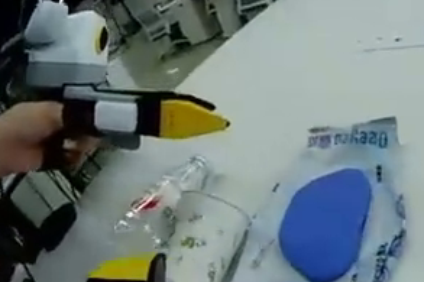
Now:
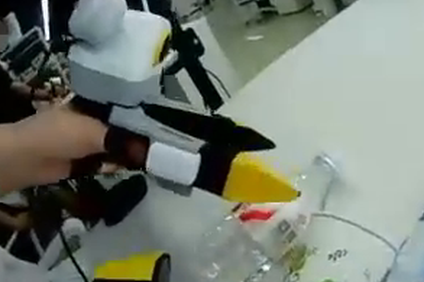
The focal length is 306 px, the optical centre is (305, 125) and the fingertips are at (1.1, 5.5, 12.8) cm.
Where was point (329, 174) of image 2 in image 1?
[203, 170]
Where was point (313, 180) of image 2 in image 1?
[192, 177]
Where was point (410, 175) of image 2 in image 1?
[269, 160]
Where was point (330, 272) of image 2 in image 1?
[190, 231]
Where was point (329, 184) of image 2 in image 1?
[204, 179]
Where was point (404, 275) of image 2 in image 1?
[261, 235]
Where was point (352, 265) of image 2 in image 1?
[207, 225]
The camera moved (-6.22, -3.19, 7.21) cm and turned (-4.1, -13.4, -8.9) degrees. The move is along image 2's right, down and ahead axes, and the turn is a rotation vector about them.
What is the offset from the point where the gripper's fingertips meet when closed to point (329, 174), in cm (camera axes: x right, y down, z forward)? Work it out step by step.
Same point in image 1: (203, 170)
Lens distortion: too large to triangulate
Depth by eye ≈ 27.7 cm
Right of the camera = (x − centre x) × depth / focal length = (329 − 305) × 27.7 / 306 = 2.2 cm
Down from the camera = (y − centre y) × depth / focal length = (174 − 125) × 27.7 / 306 = 4.4 cm
From the fingertips = (right, down, depth) − fingertips = (2.2, 4.4, 27.7) − (1.1, 5.5, 12.8) = (1.1, -1.1, 14.9) cm
Between the fingers? no
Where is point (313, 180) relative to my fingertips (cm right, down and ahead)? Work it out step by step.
Same point in image 1: (192, 177)
Lens distortion: too large to triangulate
Depth by eye ≈ 26.7 cm
Right of the camera = (x − centre x) × depth / focal length = (313 − 305) × 26.7 / 306 = 0.7 cm
Down from the camera = (y − centre y) × depth / focal length = (180 − 125) × 26.7 / 306 = 4.8 cm
From the fingertips = (right, down, depth) − fingertips = (0.7, 4.8, 26.7) − (1.1, 5.5, 12.8) = (-0.4, -0.7, 13.9) cm
Between the fingers? no
